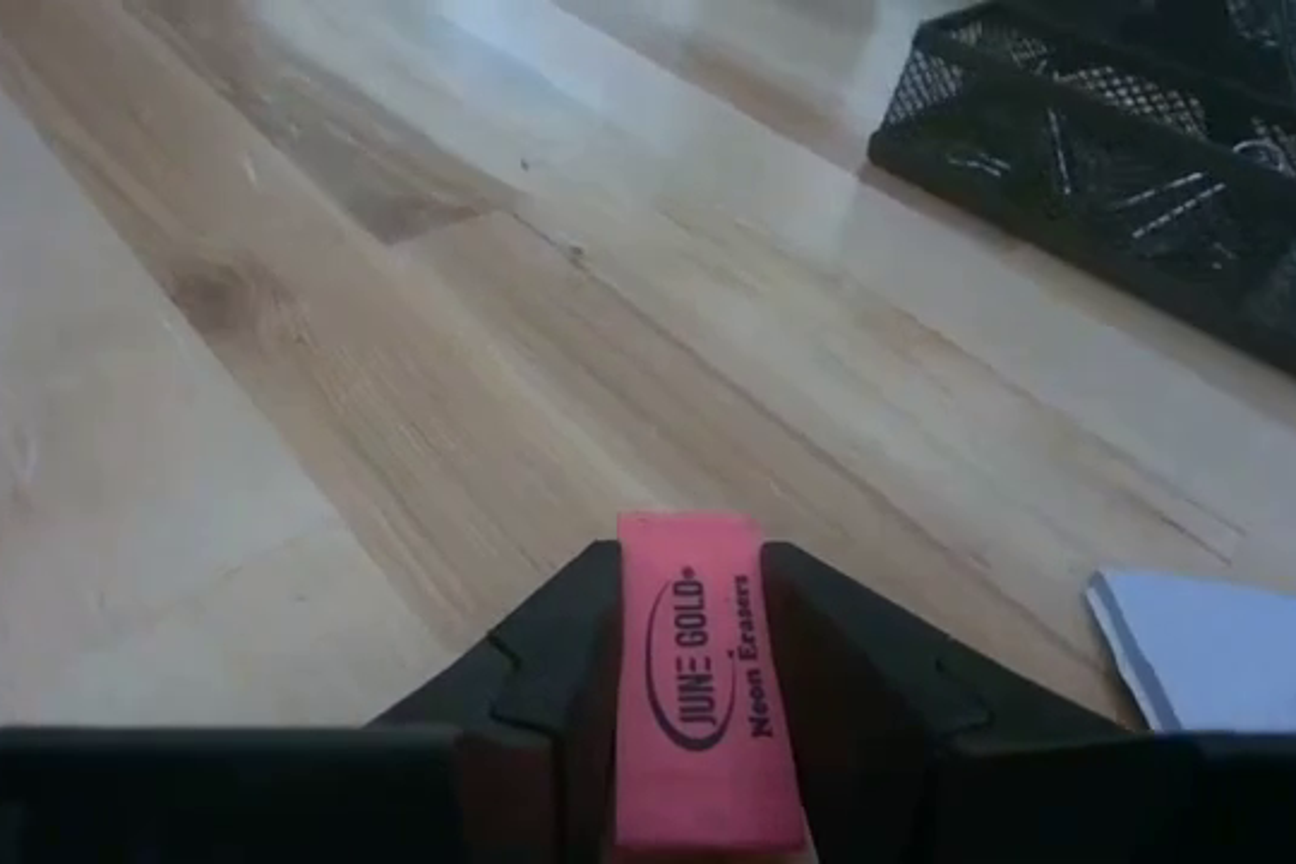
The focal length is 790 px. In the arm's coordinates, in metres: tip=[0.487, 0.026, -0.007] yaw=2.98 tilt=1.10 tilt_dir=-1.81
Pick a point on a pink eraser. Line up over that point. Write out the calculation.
Pink eraser: pixel (694, 673)
Where the gripper would land: (694, 567)
Error right in the image ~ -0.002 m
Error up in the image ~ -0.019 m
Image right, in the arm's axes = (cos(yaw), sin(yaw)) = (cos(2.98), sin(2.98)) = (-0.987, 0.161)
Image up, in the arm's axes = (-sin(yaw), cos(yaw)) = (-0.161, -0.987)
Move = error right * image right + error up * image up = -0.002 * (-0.987, 0.161) + (-0.019) * (-0.161, -0.987) = (0.005, 0.018) m
Target = tip + move = (0.487, 0.026) + (0.005, 0.018) = (0.492, 0.044) m
Distance to move = sqrt(0.005**2 + 0.018**2) = 0.019 m
Lined up already (within 0.02 m)? 0.019 < 0.02, so yes
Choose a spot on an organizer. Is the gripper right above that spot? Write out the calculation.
Organizer: pixel (1160, 157)
Where the gripper would land: (694, 567)
Error right in the image ~ 0.115 m
Error up in the image ~ 0.110 m
Image right, in the arm's axes = (cos(yaw), sin(yaw)) = (cos(2.98), sin(2.98)) = (-0.987, 0.161)
Image up, in the arm's axes = (-sin(yaw), cos(yaw)) = (-0.161, -0.987)
Move = error right * image right + error up * image up = 0.115 * (-0.987, 0.161) + 0.110 * (-0.161, -0.987) = (-0.131, -0.090) m
Target = tip + move = (0.487, 0.026) + (-0.131, -0.090) = (0.356, -0.064) m
Distance to move = sqrt((-0.131)**2 + (-0.090)**2) = 0.159 m
Lined up (within 0.02 m)? 0.159 >= 0.02, so no
